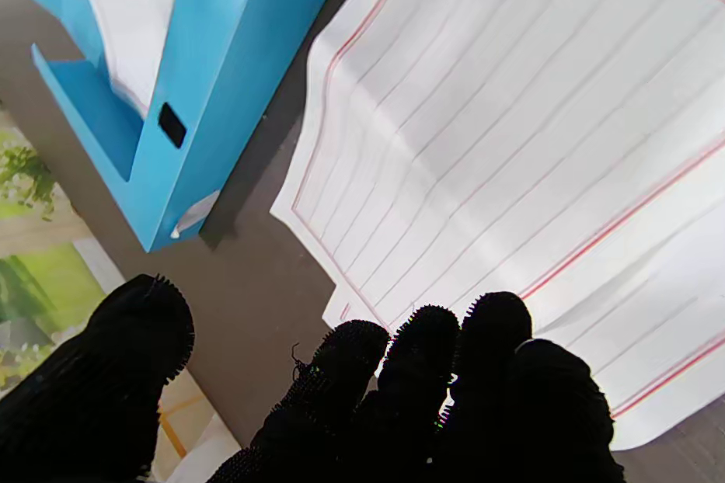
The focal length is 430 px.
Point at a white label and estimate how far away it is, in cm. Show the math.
Position in the image: (193, 214)
Endpoints: (173, 237), (220, 190)
Span in the image = sqrt((220 - 173)**2 + (237 - 190)**2) = 66 px
Real span ~ 6.0 cm
Depth = focal length * real span / span in the image = 430 * 6.0 / 66 = 39.1 cm
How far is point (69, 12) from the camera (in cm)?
43.9
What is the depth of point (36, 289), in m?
0.57
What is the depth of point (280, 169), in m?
0.32
